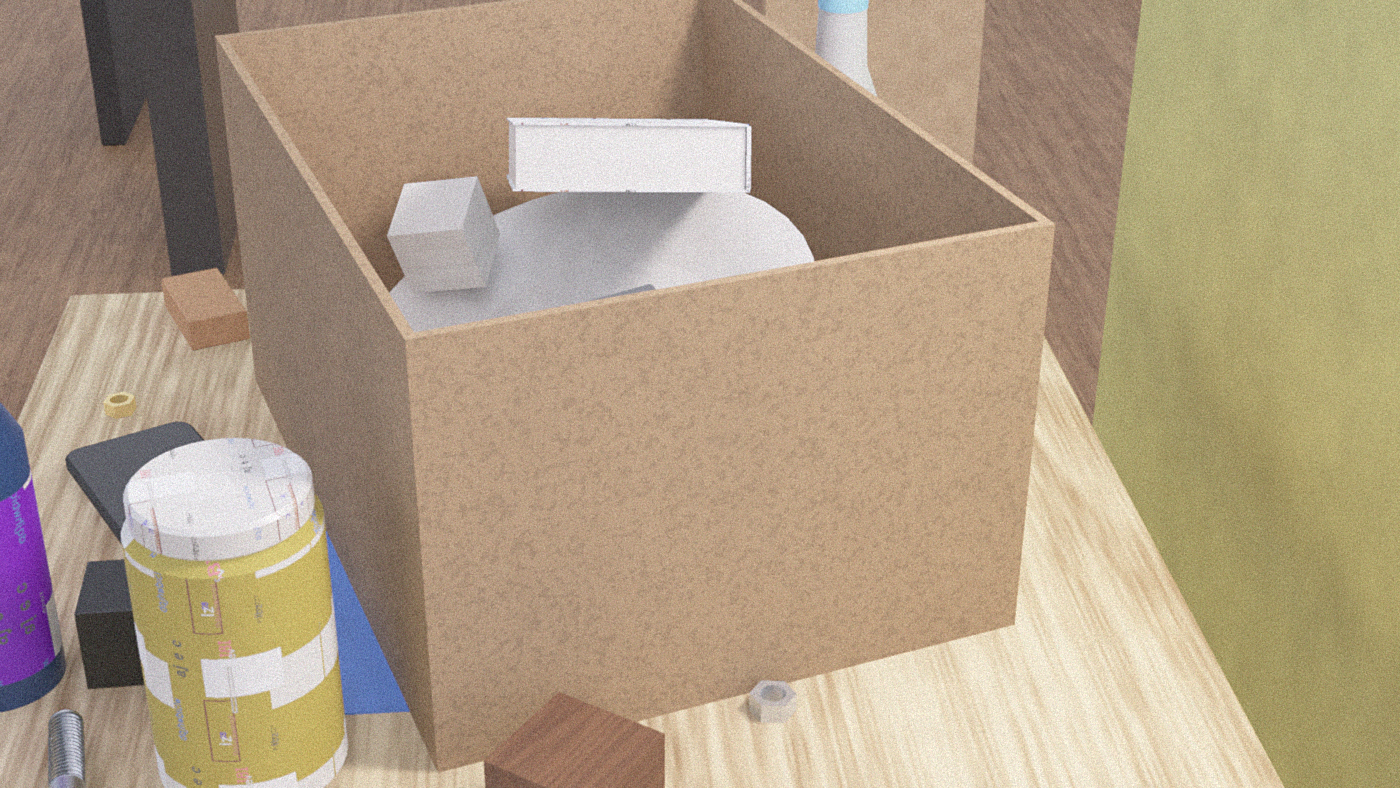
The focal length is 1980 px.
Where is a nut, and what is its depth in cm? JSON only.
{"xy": [772, 701], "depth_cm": 92.2}
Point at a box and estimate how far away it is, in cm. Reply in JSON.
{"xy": [205, 309], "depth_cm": 125.2}
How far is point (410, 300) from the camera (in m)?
1.096
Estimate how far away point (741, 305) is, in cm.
84.1
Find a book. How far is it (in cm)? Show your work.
Location: (628, 155)
Edge pixels: (509, 155), (750, 155)
Span in the image = 750 - 509 = 241 px
True span ≈ 11.9 cm
Depth = focal length * true span / span in the image = 1980 * 11.9 / 241 = 97.8 cm
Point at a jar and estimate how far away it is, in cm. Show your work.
Location: (235, 617)
Edge pixels: (135, 627), (333, 606)
Span in the image = sqrt((333 - 135)^2 + (627 - 606)^2) = 199 px
True span ≈ 8.1 cm
Depth = focal length * true span / span in the image = 1980 * 8.1 / 199 = 80.6 cm
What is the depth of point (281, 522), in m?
0.804
